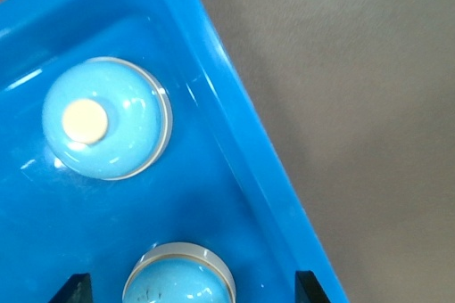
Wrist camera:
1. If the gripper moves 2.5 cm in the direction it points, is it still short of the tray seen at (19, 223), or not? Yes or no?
Yes
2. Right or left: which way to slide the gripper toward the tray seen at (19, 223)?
Left
